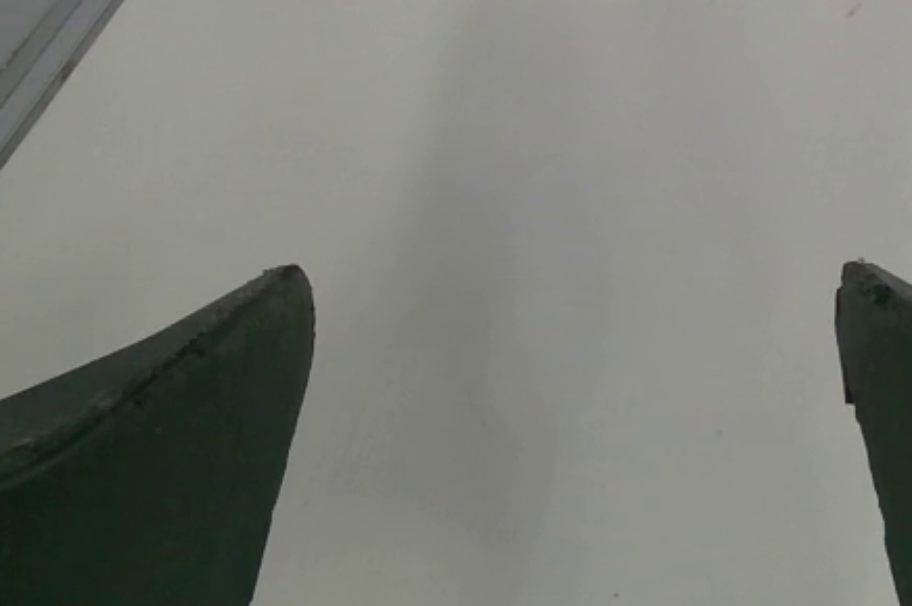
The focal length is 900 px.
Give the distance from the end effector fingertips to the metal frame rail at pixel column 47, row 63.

26.5 centimeters.

